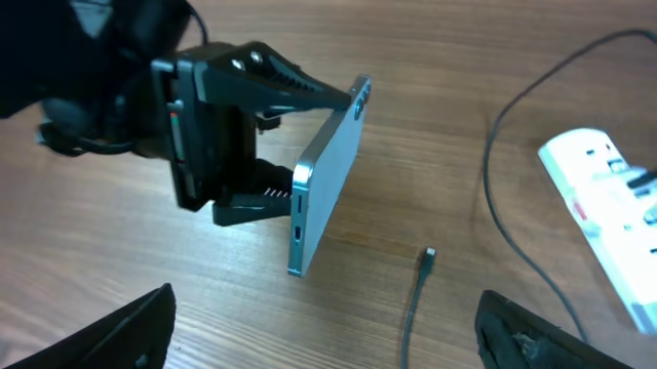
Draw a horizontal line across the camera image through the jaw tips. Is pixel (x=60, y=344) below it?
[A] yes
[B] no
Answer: [A] yes
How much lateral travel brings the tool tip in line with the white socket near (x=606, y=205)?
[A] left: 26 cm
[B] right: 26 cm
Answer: [B] right: 26 cm
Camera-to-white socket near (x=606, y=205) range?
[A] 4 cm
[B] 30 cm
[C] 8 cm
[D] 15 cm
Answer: [B] 30 cm
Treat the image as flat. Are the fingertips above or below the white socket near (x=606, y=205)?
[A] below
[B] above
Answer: [A] below
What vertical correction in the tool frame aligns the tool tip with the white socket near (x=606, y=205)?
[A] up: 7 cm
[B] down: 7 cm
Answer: [B] down: 7 cm
